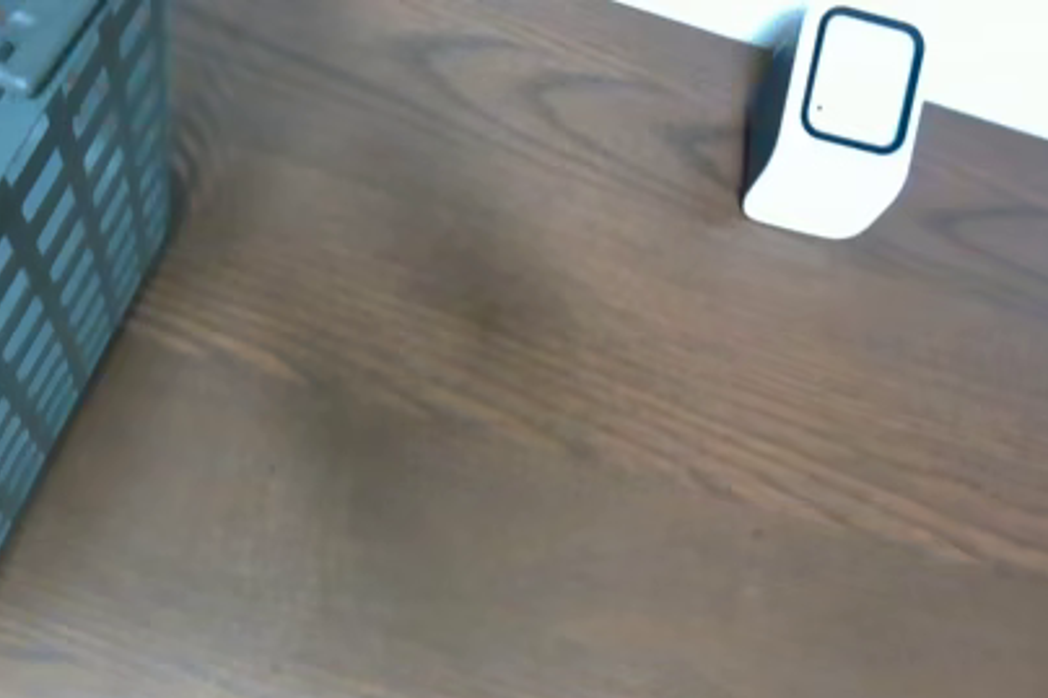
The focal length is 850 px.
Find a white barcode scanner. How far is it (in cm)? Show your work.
Pixel: (841, 92)
Edges: (753, 103), (913, 137)
Size in the image = √((913 - 753)² + (137 - 103)²) = 164 px
Actual size ≈ 10.4 cm
Distance = focal length × actual size / size in the image = 850 × 10.4 / 164 = 53.9 cm
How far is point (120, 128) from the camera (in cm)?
34.2
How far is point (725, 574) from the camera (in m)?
0.514
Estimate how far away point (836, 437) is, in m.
0.549
